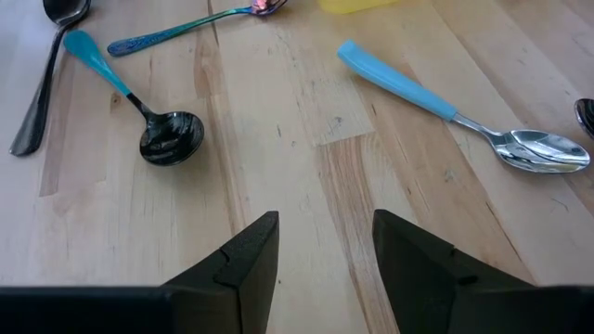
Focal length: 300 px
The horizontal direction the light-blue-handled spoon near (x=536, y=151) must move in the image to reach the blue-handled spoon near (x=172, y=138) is left.
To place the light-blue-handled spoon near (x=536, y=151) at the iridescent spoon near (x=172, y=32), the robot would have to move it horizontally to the left in the image.
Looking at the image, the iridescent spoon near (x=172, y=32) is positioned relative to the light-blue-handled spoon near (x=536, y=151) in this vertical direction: up.
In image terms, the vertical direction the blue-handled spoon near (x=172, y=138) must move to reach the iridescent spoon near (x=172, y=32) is up.
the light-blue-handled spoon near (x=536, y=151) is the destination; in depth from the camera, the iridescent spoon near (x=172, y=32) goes closer
